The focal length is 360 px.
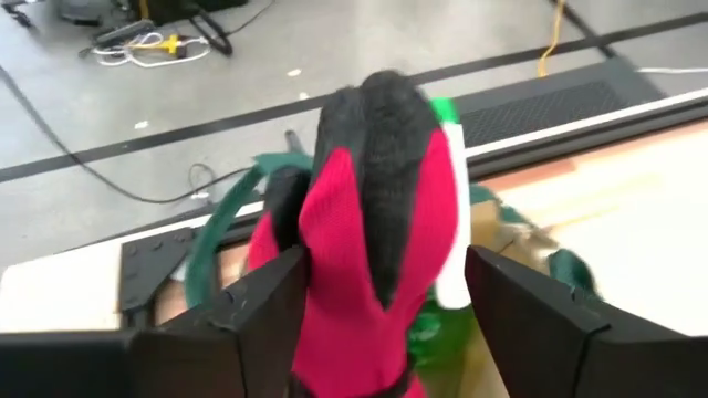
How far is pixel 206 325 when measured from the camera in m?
0.062

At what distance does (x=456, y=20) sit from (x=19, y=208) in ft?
7.122

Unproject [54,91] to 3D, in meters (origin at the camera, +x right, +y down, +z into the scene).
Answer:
(-1.488, -0.547, 1.744)

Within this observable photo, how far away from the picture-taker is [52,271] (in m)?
0.312

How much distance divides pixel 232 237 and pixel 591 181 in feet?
1.131

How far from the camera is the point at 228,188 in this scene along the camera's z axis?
4.589 ft

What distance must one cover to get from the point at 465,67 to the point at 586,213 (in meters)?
1.549

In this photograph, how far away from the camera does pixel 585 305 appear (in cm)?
6.6

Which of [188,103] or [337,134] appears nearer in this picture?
[337,134]

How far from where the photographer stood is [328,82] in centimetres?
168.6

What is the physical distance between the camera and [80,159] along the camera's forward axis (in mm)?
1514

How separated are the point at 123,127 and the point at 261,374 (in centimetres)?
187.8

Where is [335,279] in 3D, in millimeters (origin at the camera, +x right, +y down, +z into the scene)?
(-6, 22, 102)

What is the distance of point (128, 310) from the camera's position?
277mm

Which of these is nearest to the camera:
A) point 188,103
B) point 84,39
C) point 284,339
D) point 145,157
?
point 284,339

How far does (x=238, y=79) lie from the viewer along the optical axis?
1.726m

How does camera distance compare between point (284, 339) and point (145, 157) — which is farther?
point (145, 157)

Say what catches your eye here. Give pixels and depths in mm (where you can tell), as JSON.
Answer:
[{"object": "glove", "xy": [371, 243], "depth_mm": 104}, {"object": "green bottle", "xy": [440, 336]}]
